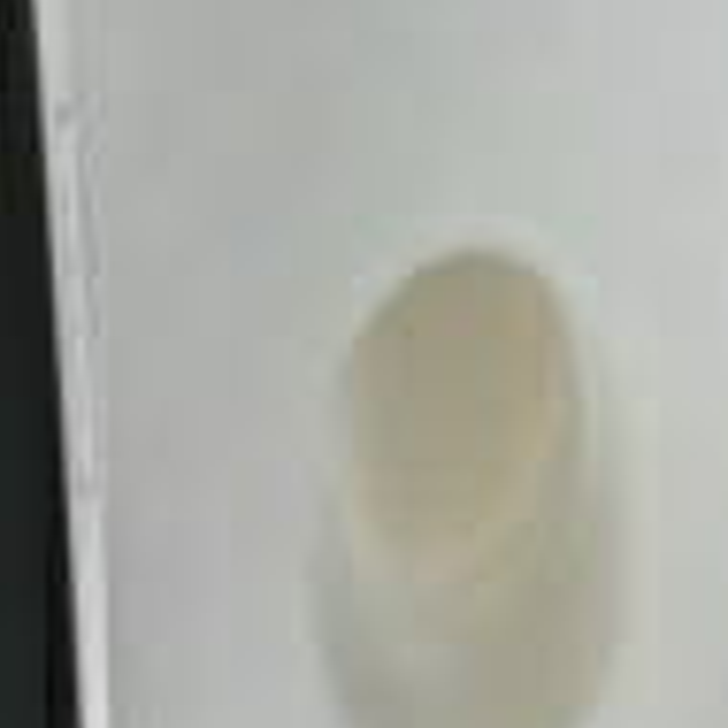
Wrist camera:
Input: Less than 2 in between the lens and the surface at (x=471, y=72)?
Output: No
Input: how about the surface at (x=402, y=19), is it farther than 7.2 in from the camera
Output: No
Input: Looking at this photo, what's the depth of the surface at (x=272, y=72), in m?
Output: 0.087 m
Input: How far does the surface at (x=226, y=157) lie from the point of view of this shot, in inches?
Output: 3.4 in
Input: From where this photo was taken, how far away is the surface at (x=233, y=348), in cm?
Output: 8.9 cm
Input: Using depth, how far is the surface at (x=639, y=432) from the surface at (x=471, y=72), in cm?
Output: 2.0 cm
